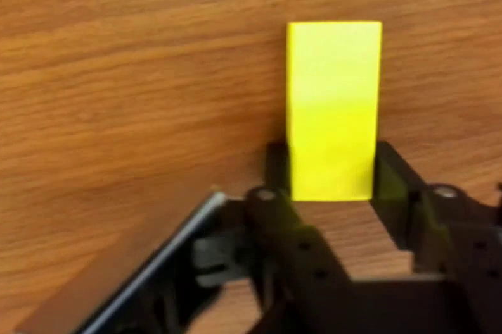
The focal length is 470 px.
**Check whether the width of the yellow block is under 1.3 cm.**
no

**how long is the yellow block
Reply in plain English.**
around 5.9 cm

